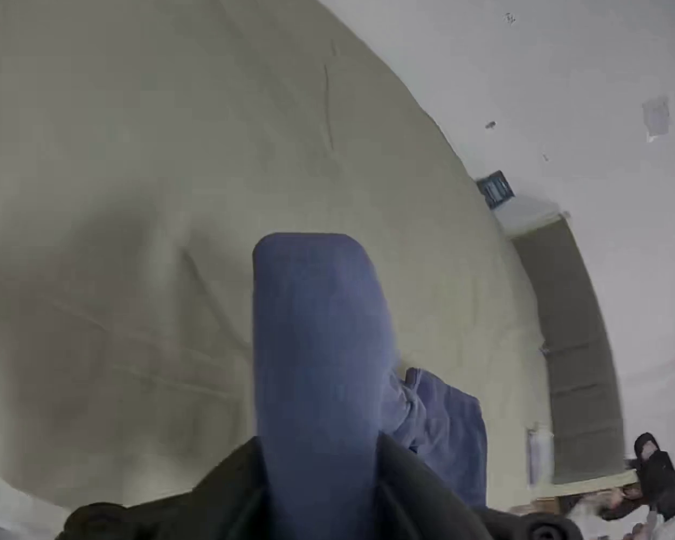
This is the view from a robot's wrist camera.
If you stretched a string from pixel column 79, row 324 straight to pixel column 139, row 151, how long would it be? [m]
0.130 meters.
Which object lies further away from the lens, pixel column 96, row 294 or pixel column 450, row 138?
Pixel column 450, row 138.
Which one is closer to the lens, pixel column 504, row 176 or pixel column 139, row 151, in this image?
Pixel column 139, row 151.
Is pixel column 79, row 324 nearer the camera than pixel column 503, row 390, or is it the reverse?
Pixel column 79, row 324.
